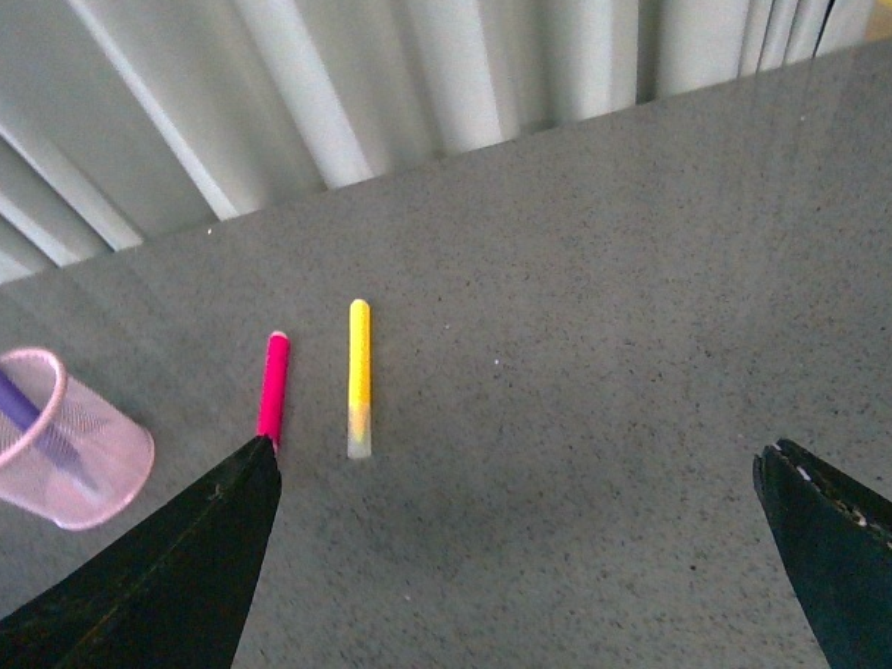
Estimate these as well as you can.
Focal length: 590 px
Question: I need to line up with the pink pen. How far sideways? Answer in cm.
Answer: Left by 14.7 centimetres

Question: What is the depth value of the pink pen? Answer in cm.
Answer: 43.6 centimetres

